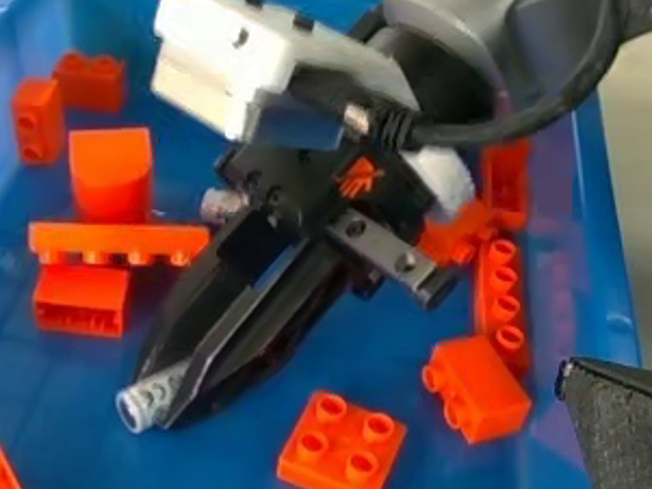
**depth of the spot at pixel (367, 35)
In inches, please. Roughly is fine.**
~11in.

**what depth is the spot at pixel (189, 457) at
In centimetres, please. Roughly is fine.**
~24cm.

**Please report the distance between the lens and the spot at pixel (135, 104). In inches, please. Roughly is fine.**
~14in.

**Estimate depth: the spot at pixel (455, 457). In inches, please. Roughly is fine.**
~10in.

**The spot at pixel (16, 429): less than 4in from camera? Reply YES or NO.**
NO.

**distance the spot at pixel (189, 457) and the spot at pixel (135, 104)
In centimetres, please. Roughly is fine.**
~18cm.

